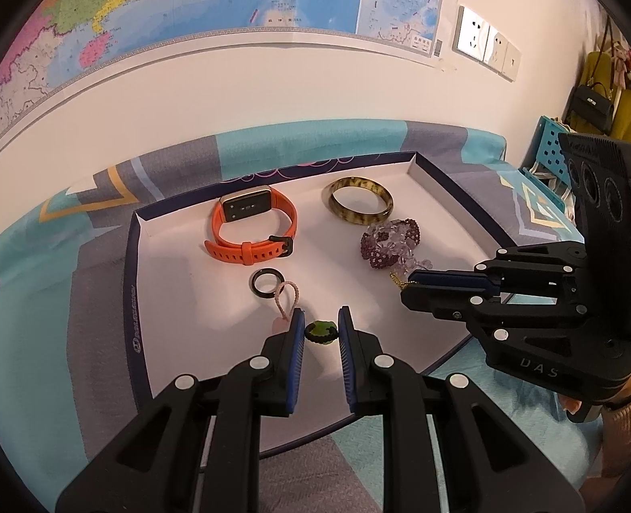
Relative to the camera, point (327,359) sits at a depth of 0.13 m.
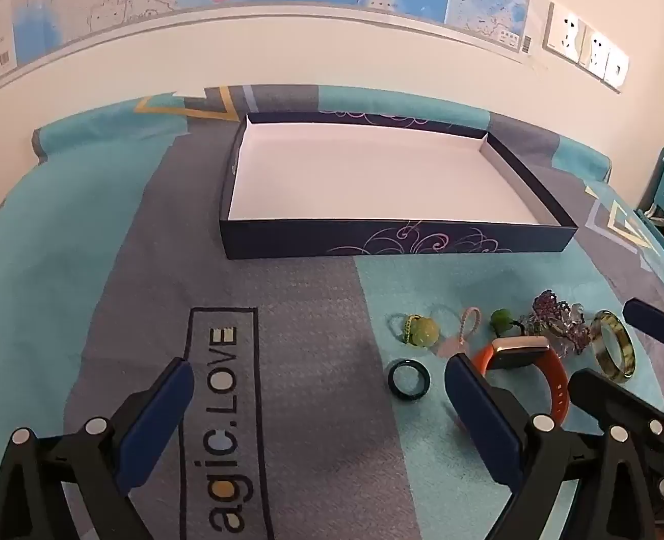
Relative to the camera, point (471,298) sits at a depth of 0.19 m.
